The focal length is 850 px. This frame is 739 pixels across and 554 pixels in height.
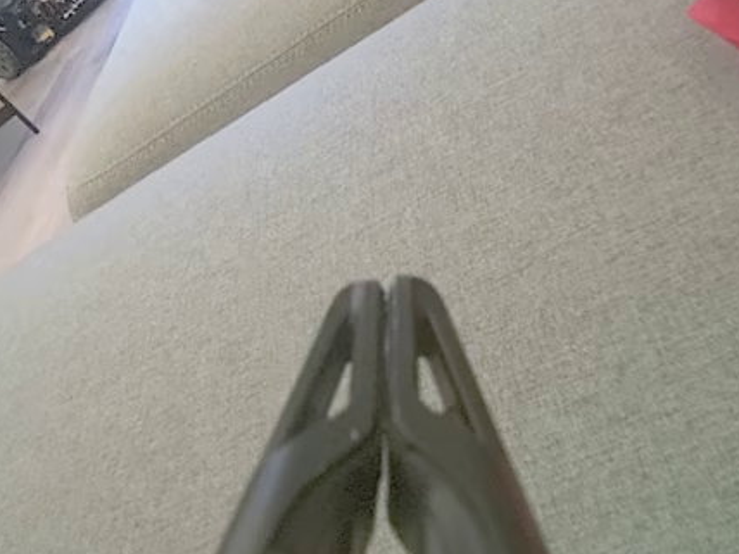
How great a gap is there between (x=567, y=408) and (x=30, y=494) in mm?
218

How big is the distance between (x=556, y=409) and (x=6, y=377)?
29.8 cm

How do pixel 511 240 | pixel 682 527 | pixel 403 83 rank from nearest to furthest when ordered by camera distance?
pixel 682 527 → pixel 511 240 → pixel 403 83

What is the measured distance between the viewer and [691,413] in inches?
7.62

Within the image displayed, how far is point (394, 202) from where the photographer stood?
30.8 cm

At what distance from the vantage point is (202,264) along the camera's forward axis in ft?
1.199

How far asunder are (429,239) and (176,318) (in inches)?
4.75

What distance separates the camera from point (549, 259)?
0.246 meters

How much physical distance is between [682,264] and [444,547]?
168 mm

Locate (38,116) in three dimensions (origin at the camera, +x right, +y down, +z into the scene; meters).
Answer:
(-1.005, -0.490, 2.572)

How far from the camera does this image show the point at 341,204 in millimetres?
331

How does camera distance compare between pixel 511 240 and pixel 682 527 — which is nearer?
pixel 682 527

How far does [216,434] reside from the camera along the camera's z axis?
0.929 feet

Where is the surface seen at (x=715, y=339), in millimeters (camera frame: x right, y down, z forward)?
(82, 15, 201)

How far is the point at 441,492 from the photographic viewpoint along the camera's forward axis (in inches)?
2.88

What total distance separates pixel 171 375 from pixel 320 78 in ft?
0.688

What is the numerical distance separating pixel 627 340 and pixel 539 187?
0.071m

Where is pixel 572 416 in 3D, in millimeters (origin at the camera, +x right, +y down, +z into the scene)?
(50, 34, 210)

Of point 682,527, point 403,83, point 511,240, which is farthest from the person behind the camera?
point 403,83

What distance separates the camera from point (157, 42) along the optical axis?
2.573 ft

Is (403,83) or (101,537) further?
(403,83)

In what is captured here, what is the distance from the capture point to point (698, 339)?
8.01 inches
